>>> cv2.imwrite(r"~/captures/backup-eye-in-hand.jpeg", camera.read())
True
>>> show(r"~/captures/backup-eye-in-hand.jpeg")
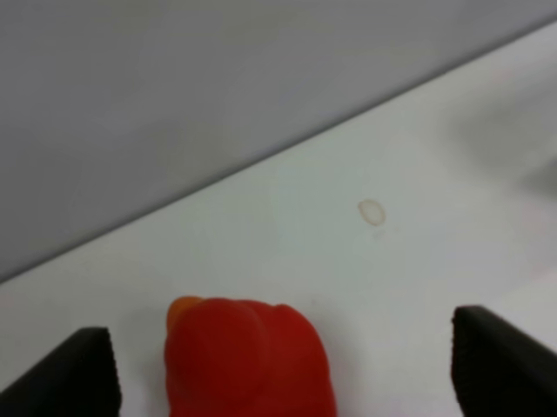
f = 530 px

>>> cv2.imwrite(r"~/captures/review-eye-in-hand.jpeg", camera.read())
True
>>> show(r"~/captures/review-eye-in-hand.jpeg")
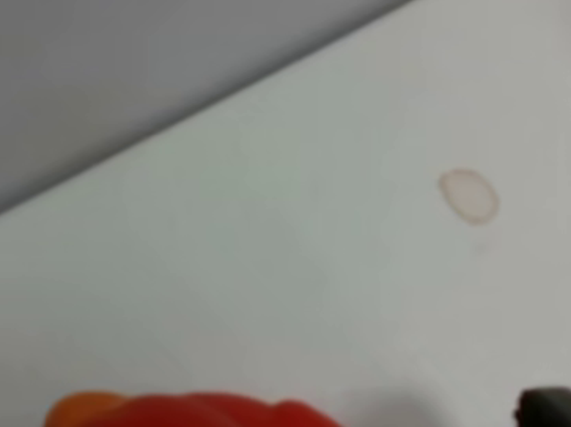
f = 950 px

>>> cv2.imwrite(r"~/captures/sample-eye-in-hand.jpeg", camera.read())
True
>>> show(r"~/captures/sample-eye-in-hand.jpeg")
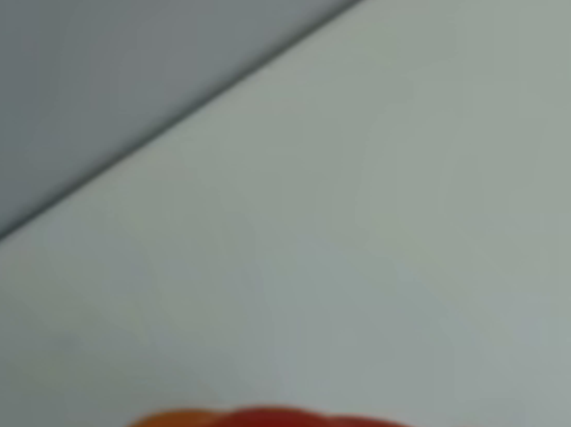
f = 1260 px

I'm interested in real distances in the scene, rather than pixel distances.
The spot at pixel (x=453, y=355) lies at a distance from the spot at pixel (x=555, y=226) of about 1.1 in.
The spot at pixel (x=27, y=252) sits 8.5 in from the camera.
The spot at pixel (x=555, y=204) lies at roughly 8.0 in from the camera.
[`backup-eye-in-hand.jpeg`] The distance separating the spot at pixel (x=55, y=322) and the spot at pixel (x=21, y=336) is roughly 0.5 in.
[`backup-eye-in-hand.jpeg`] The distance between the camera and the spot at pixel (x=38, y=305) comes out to 7.4 in.
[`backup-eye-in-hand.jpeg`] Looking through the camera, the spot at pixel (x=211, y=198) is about 8.2 in away.
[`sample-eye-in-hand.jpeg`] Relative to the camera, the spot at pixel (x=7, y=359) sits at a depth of 8.3 in.
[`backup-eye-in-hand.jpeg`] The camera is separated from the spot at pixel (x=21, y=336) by 7.1 in.
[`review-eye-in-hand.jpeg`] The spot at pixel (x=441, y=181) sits 6.4 in from the camera.
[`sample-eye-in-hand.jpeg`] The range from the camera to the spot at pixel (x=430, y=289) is 8.0 in.
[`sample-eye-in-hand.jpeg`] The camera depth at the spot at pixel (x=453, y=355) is 7.9 in.
